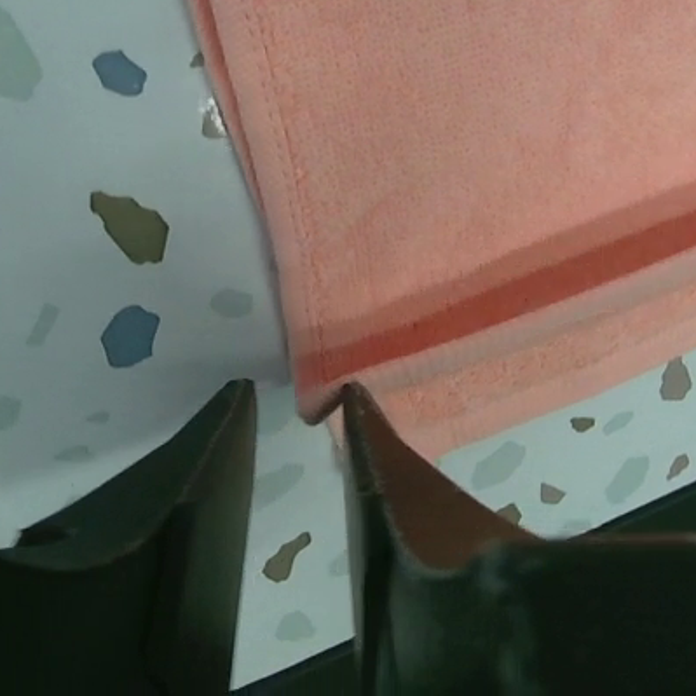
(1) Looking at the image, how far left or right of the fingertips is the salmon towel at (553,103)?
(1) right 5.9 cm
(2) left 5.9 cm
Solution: 1
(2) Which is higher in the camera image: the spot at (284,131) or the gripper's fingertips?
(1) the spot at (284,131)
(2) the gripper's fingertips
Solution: 1
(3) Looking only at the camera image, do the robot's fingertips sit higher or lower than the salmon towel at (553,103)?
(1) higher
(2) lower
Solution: 2
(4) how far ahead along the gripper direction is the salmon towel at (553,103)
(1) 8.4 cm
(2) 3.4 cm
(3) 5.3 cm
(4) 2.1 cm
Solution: 3
